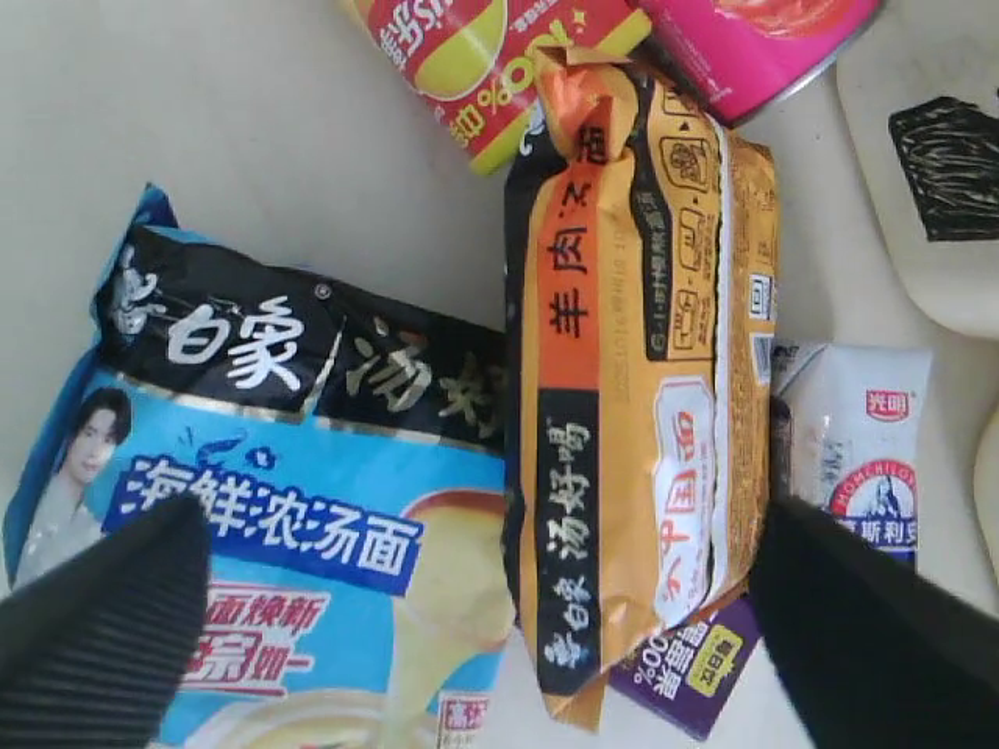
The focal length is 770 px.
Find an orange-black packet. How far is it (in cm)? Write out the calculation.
Position in the image: (640, 359)
Endpoints: (629, 655), (648, 71)
Size in the image = √((648 − 629)² + (655 − 71)²) = 584 px
True size ≈ 14.4 cm
Distance = focal length × true size / size in the image = 770 × 14.4 / 584 = 19.0 cm
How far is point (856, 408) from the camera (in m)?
0.26
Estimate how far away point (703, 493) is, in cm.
20.5
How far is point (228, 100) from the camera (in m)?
0.26
